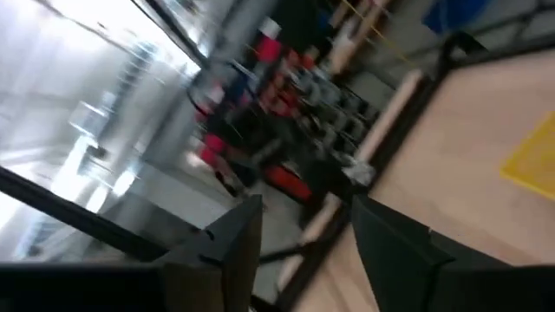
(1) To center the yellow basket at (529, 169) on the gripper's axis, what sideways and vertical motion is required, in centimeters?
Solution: 27.2 cm right, then 6.7 cm down.
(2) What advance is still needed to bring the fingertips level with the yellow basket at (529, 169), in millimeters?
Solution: 193 mm.
